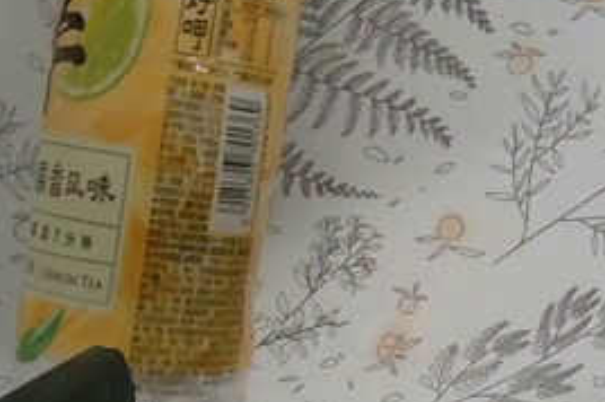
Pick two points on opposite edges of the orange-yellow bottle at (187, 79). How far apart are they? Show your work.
Physical size ≈ 5.7 cm
Endpoints: (52, 60), (285, 93)
Apparent size = √((285 - 52)² + (93 - 60)²) = 235 px
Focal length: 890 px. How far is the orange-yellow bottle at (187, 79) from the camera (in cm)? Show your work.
Distance = focal length × physical size / apparent size = 890 × 5.7 / 235 = 21.6 cm
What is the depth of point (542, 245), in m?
0.288
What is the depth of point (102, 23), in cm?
20.6
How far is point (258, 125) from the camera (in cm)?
22.0
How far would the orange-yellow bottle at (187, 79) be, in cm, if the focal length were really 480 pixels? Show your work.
Distance = focal length × physical size / apparent size = 480 × 5.7 / 235 = 11.6 cm
